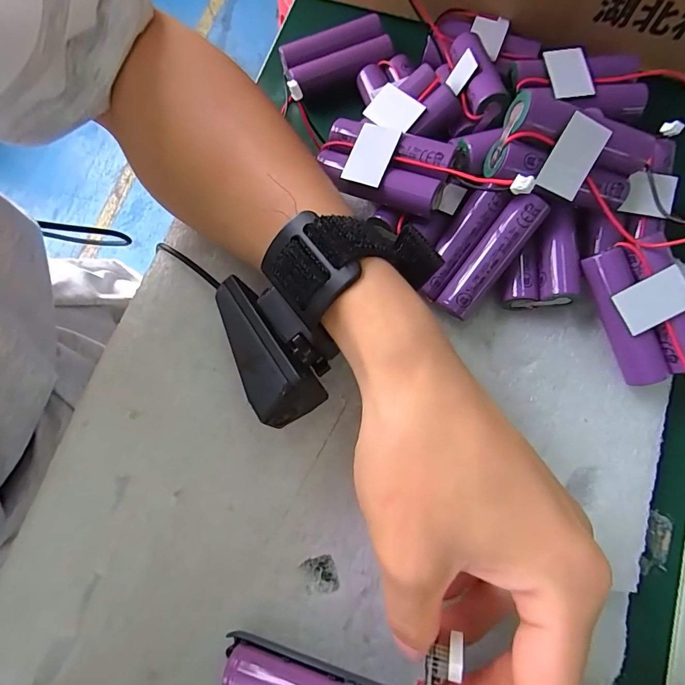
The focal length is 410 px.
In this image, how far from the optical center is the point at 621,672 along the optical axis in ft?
0.583

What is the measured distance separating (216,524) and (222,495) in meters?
0.013

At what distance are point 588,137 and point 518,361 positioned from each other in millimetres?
105

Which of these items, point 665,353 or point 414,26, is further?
point 414,26

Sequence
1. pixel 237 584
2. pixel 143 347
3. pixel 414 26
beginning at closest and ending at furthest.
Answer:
pixel 237 584, pixel 143 347, pixel 414 26

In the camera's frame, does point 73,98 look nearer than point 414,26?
Yes

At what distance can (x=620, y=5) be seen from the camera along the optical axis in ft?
0.730

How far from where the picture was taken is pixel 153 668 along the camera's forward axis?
18.6 cm

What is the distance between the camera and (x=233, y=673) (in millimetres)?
168

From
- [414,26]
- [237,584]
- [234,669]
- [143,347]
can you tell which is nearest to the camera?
[234,669]

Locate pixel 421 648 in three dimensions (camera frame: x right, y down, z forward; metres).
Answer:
(0.027, 0.107, 0.143)

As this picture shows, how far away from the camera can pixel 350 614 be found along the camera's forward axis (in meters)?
0.189

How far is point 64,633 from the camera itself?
0.187 meters

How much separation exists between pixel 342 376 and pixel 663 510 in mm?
169

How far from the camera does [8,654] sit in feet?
0.611

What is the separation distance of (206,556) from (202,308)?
12.5 centimetres

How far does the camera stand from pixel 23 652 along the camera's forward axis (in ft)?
0.610

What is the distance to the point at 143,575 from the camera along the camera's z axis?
0.192 metres

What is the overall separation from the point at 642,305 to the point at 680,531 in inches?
4.39

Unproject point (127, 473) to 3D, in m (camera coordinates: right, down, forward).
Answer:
(-0.107, 0.065, 0.203)

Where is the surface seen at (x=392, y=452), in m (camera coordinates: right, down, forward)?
(0.015, 0.034, 0.127)

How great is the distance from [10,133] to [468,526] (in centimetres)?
27.5

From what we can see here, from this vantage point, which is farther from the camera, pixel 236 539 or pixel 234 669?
pixel 236 539
